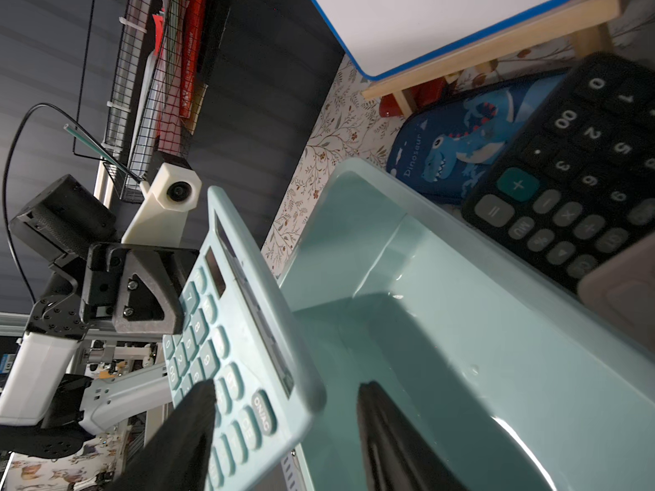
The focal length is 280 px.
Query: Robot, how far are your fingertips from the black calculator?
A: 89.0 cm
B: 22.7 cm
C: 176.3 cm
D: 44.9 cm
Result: B: 22.7 cm
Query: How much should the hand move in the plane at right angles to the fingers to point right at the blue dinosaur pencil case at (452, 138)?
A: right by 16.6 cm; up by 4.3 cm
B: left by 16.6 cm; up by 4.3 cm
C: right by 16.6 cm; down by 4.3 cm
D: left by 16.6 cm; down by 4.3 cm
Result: A: right by 16.6 cm; up by 4.3 cm
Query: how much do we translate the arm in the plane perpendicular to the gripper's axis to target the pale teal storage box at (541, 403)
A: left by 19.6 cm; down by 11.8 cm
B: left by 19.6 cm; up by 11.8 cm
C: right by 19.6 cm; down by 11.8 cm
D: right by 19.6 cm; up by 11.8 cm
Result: C: right by 19.6 cm; down by 11.8 cm
